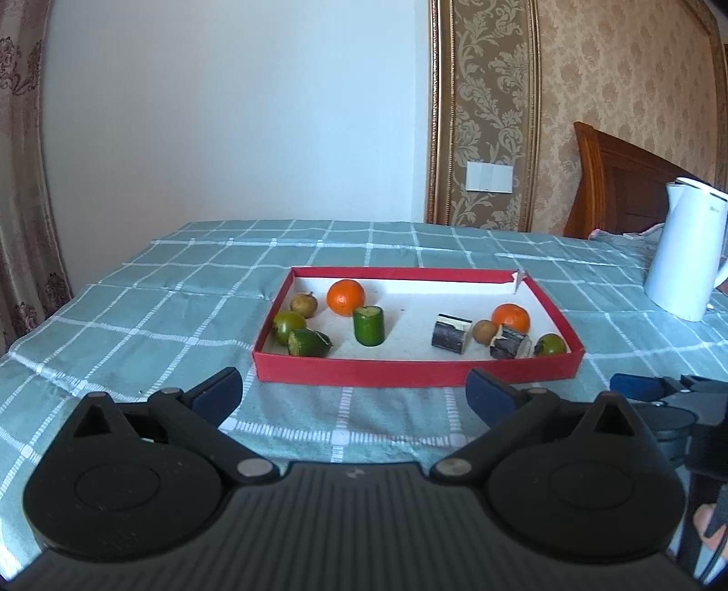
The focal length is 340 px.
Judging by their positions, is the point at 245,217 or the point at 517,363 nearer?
the point at 517,363

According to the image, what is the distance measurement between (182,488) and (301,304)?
33.1 centimetres

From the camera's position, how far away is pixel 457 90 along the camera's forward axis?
32.02 inches

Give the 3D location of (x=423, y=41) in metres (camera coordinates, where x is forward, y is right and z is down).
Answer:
(0.772, 0.195, -0.708)

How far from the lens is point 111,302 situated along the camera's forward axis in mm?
404

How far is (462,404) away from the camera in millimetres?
266

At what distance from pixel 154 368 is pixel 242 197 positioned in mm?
728

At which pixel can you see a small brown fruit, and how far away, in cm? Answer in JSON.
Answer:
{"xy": [483, 331], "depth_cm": 33.3}

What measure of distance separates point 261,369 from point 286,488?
24.0cm

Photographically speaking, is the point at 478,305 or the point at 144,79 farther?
the point at 144,79

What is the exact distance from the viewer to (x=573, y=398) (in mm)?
259

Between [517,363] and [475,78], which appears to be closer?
[517,363]

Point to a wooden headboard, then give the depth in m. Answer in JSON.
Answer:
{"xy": [614, 182], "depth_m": 0.980}

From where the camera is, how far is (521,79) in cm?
82.6

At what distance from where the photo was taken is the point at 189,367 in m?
0.300

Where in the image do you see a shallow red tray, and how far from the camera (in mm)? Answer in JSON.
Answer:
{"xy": [410, 371], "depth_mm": 272}

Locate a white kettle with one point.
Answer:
(685, 254)

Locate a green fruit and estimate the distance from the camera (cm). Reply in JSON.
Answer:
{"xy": [288, 324], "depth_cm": 32.3}

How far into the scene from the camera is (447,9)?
2.284 ft

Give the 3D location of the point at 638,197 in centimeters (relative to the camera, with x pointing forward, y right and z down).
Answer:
(103.7, 121.4, -38.5)

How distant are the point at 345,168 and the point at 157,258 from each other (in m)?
0.589

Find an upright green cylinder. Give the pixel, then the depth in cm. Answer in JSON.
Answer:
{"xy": [369, 325], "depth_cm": 33.2}

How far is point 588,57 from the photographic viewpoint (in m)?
0.857
